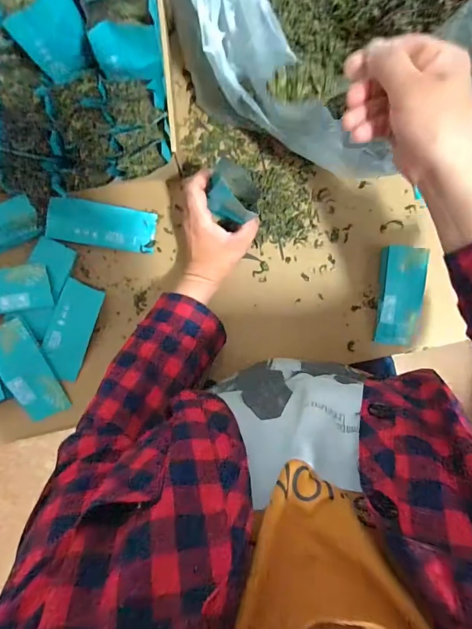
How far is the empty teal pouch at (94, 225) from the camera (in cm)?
47.5
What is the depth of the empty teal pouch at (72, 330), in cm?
47.4
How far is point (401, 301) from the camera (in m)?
0.48
